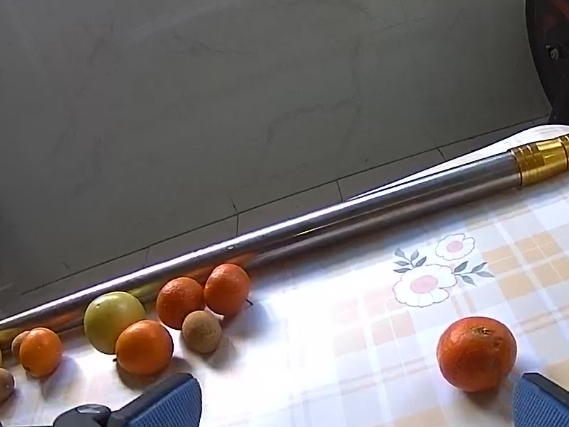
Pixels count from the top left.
Operator: With the least rotation, the arm should get the long metal rod at (514, 169) off the edge of the image. Should the camera yaw left or right?
Robot: left
Operator: Should the operator aim the camera further left or right to frame the long metal rod at (514, 169) in the middle?
Robot: right
Operator: With only the camera's flash as light, would the long metal rod at (514, 169) receive less flash light than the orange at (474, 348)?
Robot: yes
